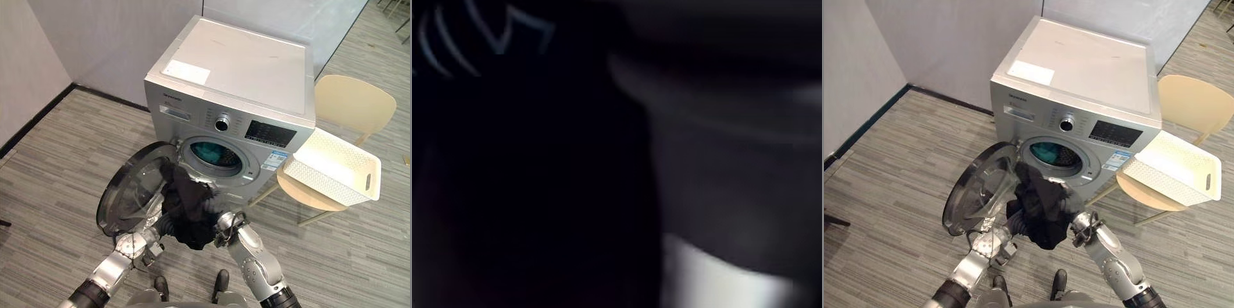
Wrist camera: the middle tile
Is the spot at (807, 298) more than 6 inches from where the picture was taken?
No.

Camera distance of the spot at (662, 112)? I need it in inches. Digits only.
2.6

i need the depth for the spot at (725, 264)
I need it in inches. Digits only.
2.8

